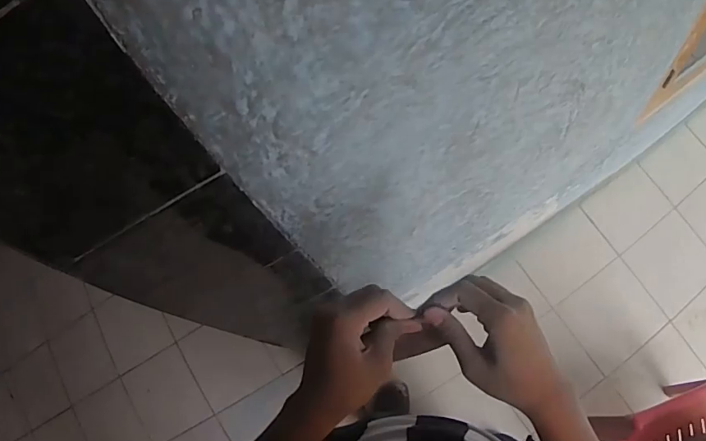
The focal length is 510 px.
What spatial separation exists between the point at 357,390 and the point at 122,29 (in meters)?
0.333

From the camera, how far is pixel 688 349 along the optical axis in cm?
142.4

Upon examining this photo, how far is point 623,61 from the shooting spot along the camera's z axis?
0.732 meters

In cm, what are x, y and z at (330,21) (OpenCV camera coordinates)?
(-1.9, -14.4, 35.0)

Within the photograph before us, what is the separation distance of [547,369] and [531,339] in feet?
0.103

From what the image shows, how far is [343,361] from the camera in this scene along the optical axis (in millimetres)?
427

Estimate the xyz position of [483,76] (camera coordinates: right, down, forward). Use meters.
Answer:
(0.146, -0.161, 0.540)

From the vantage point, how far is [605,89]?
0.801 metres

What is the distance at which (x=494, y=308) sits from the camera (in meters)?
0.414

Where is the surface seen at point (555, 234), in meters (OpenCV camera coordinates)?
(0.687, 0.062, 1.638)

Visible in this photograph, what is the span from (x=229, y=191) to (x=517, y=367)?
30.4cm

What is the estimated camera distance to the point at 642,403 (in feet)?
4.581

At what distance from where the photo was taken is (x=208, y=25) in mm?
296

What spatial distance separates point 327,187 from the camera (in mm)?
572

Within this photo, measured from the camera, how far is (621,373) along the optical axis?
1.465m
